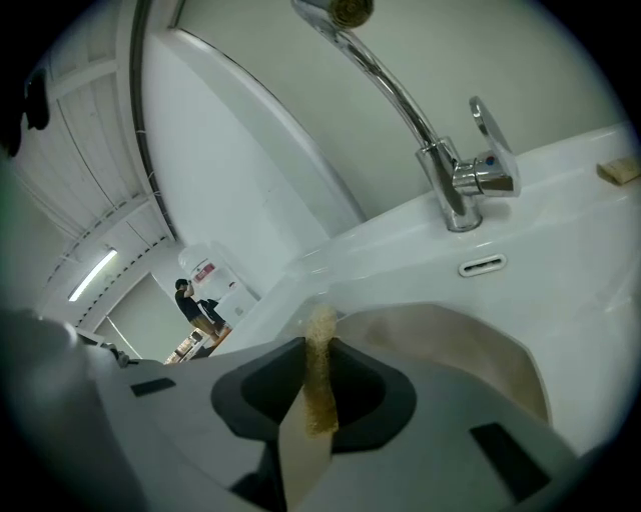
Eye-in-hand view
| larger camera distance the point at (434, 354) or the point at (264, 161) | the point at (264, 161) |
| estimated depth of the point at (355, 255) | 30 cm |
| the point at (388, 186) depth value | 35 cm |
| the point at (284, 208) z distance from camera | 38 cm |
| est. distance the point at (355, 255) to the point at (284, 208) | 22 cm |
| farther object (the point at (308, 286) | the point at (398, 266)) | the point at (308, 286) |
